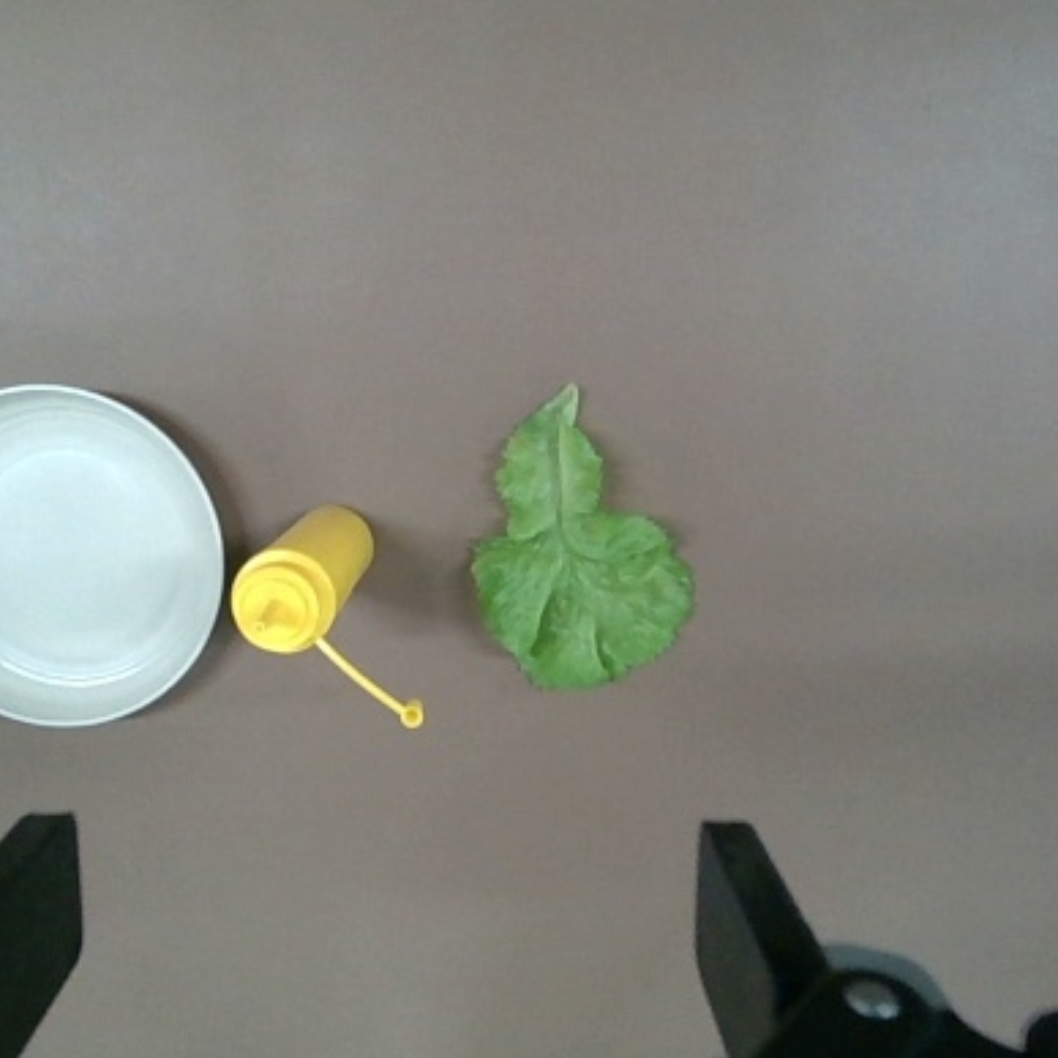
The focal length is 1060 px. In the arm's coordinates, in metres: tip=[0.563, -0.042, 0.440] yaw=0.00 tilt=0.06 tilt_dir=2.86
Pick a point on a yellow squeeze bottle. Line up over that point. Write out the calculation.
Yellow squeeze bottle: at (293, 587)
Where the gripper would land: (488, 489)
Offset right in the picture: about -0.080 m
Offset up in the picture: about -0.023 m
Picture right, in the arm's axes = (cos(yaw), sin(yaw)) = (cos(0.00), sin(0.00)) = (1.000, 0.000)
Picture up, in the arm's axes = (-sin(yaw), cos(yaw)) = (0.000, 1.000)
Move = offset right * picture right + offset up * picture up = -0.080 * (1.000, 0.000) + (-0.023) * (0.000, 1.000) = (-0.080, -0.023) m
Goal = tip + move = (0.563, -0.042) + (-0.080, -0.023) = (0.483, -0.065) m
Distance to move = sqrt((-0.080)^2 + (-0.023)^2) = 0.083 m
Lined up to begin with (within 0.02 m)? 0.083 >= 0.02, so no
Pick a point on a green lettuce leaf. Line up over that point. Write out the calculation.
Green lettuce leaf: at (584, 587)
Where the gripper would land: (488, 489)
Offset right in the picture: about 0.054 m
Offset up in the picture: about -0.053 m
Picture right, in the arm's axes = (cos(yaw), sin(yaw)) = (cos(0.00), sin(0.00)) = (1.000, 0.000)
Picture up, in the arm's axes = (-sin(yaw), cos(yaw)) = (0.000, 1.000)
Move = offset right * picture right + offset up * picture up = 0.054 * (1.000, 0.000) + (-0.053) * (0.000, 1.000) = (0.054, -0.053) m
Goal = tip + move = (0.563, -0.042) + (0.054, -0.053) = (0.617, -0.095) m
Distance to move = sqrt(0.054^2 + (-0.053)^2) = 0.076 m
Lined up to begin with (within 0.02 m)? 0.076 >= 0.02, so no
